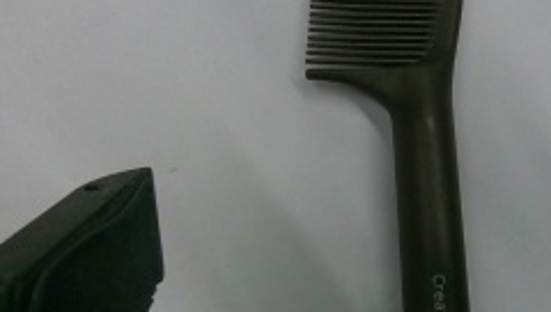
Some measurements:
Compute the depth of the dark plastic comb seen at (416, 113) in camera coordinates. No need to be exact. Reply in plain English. The range from the camera to the dark plastic comb seen at (416, 113) is 6 in.
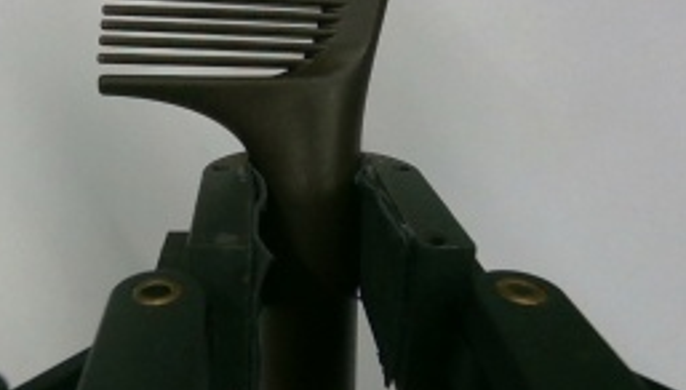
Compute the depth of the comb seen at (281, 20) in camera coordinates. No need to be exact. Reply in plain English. The range from the camera to the comb seen at (281, 20) is 3 in.
